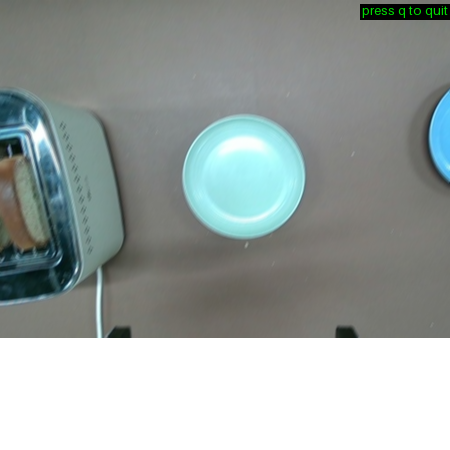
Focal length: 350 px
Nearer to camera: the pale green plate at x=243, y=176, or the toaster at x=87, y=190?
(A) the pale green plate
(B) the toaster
B
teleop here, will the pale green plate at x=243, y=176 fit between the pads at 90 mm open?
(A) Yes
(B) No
B
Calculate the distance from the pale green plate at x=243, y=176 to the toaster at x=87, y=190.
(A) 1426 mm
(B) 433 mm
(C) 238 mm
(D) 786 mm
C
